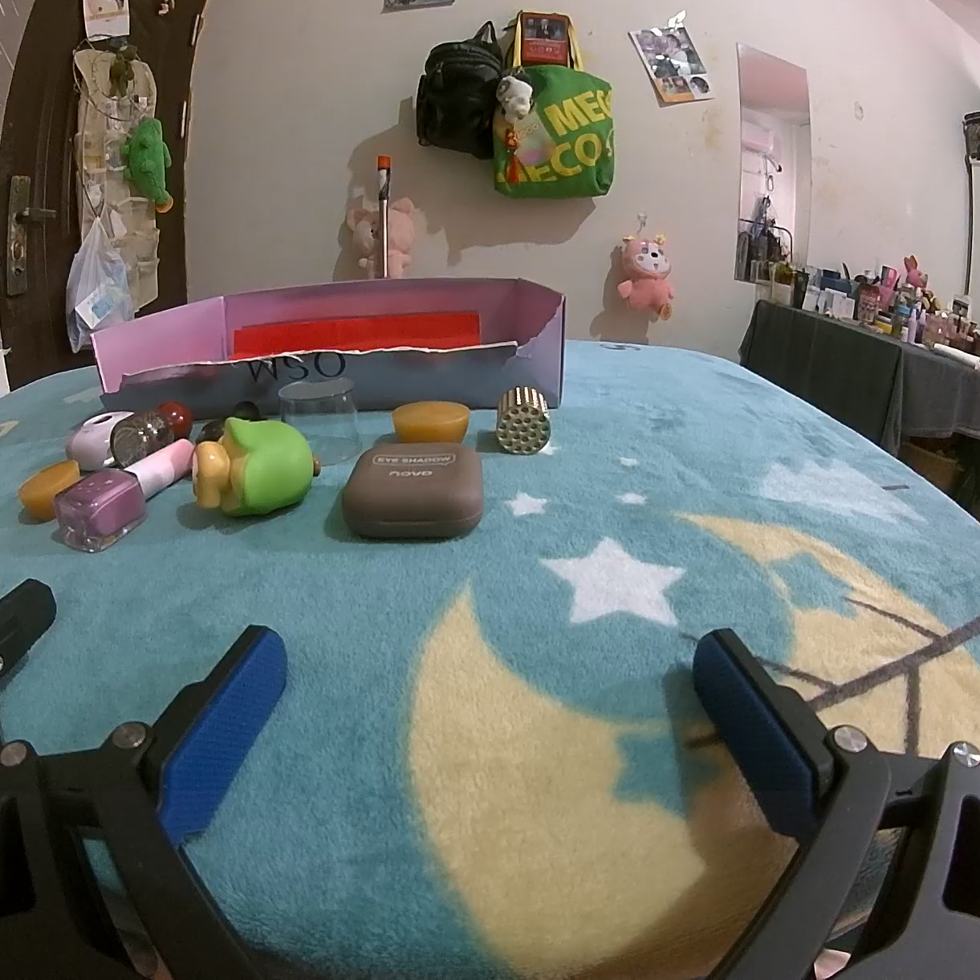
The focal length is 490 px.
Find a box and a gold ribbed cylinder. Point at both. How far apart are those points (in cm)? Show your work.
Box: pixel (173, 355), depth ≈ 34.7 cm
Gold ribbed cylinder: pixel (521, 412), depth ≈ 22.0 cm
Gap in the image plane ≈ 29.6 cm
Depth gap = 34.7 - 22.0 = 12.7 cm
Total distance = sqrt(gap in the image plane^2 + depth gap^2) = sqrt(29.6^2 + 12.7^2) = 32.2 cm
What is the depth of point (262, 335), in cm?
43.8
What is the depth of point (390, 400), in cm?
27.6
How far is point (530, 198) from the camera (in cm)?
114.2
